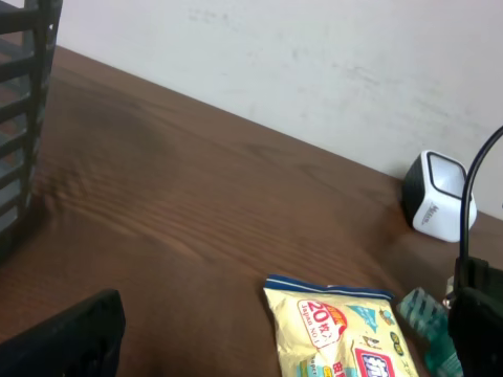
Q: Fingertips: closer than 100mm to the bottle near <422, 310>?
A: No
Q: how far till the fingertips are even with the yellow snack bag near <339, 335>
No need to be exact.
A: 11cm
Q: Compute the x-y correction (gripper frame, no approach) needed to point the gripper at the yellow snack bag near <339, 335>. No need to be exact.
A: Right 4cm and down 14cm
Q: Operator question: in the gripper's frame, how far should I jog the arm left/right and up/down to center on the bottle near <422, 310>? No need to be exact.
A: Right 13cm and down 17cm
